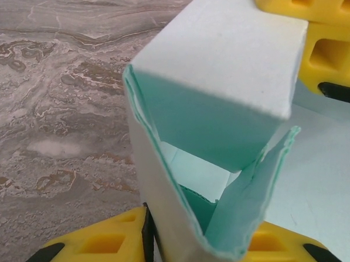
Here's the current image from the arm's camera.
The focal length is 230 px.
| the paper box located at (223, 64) z-depth | 6cm |
| foreground pick, pixel (19, 85) vs pixel (52, 164) | pixel (52, 164) |
| pixel (322, 182) depth from viewpoint | 16cm |
| 3D distance between pixel (52, 164) and the paper box located at (223, 64) | 13cm |
| pixel (142, 13) depth value | 29cm |
| distance camera to pixel (331, 24) | 7cm |
